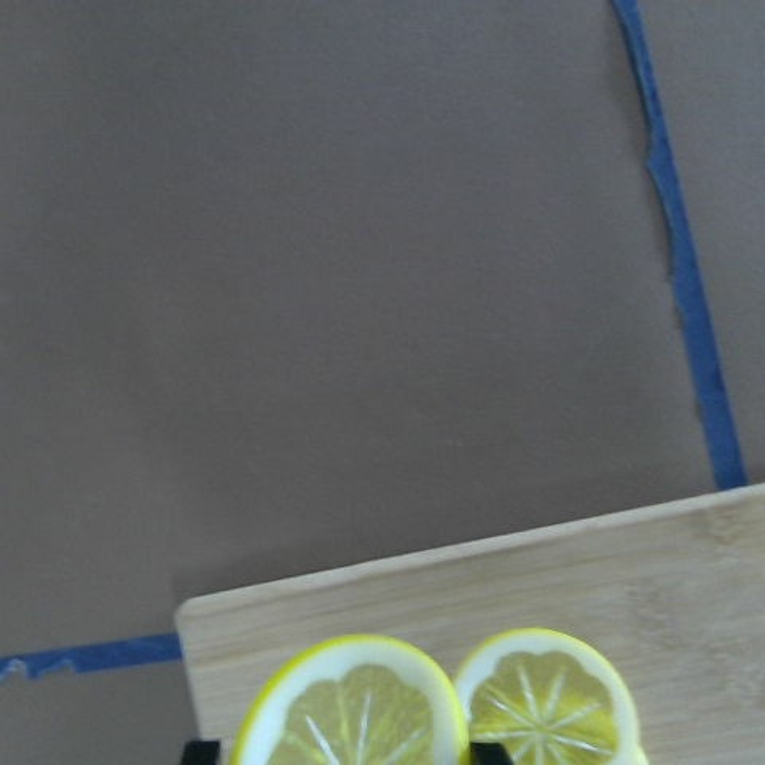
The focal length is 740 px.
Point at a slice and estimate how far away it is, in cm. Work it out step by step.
Location: (364, 700)
Opposite edges: (257, 699), (456, 699)
Size in pixels = 456 − 257 = 199 px
Physical size ≈ 4.3 cm
Distance = focal length × physical size / size in pixels = 740 × 4.3 / 199 = 16.0 cm
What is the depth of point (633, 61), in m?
0.27
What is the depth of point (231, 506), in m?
0.28
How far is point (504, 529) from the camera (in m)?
0.26
